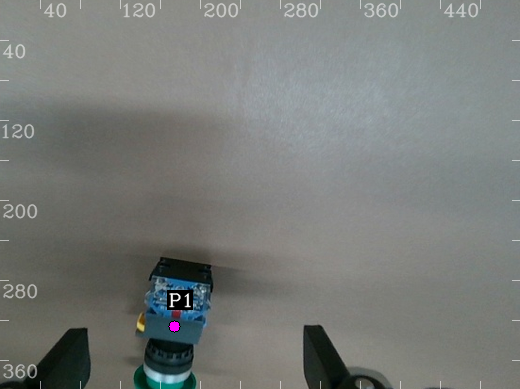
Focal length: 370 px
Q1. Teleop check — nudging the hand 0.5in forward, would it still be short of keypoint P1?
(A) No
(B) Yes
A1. B

